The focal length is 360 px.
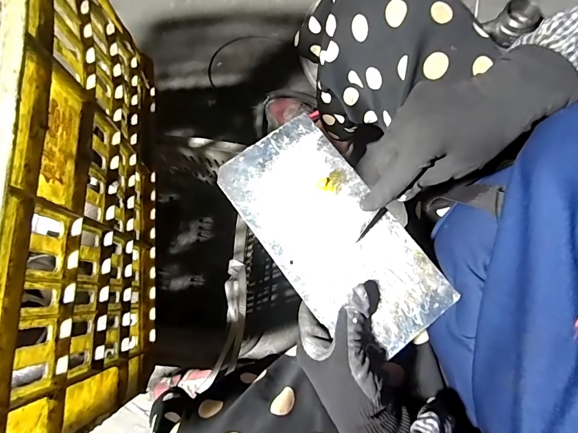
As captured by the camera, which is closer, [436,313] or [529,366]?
[529,366]

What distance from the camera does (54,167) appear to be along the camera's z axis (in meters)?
0.29

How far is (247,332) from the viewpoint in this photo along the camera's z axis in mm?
728

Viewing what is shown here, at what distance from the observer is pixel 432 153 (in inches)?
11.03

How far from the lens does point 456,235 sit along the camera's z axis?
1.157 ft

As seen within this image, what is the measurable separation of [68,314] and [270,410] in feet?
0.62

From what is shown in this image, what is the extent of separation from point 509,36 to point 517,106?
0.77 meters

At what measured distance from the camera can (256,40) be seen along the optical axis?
90.5 cm

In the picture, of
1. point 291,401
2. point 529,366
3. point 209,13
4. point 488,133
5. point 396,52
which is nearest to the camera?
point 529,366

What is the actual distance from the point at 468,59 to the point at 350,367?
0.34 m

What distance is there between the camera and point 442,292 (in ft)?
1.11

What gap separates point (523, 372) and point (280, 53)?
85.8 centimetres

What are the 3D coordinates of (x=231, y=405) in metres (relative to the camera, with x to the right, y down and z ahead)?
(-0.052, 0.171, 0.329)

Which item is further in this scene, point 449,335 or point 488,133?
point 449,335

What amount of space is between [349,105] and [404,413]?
391 mm

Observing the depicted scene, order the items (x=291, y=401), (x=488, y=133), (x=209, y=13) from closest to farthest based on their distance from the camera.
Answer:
(x=488, y=133)
(x=291, y=401)
(x=209, y=13)

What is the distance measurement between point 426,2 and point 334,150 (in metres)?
0.19

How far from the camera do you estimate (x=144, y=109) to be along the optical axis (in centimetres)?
53.8

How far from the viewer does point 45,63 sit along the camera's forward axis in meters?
0.27

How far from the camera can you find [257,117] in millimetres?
835

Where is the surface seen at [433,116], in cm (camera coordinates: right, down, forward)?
(10.8, -7.5, 27.2)

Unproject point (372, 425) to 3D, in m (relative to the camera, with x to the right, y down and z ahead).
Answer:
(0.066, 0.165, 0.287)
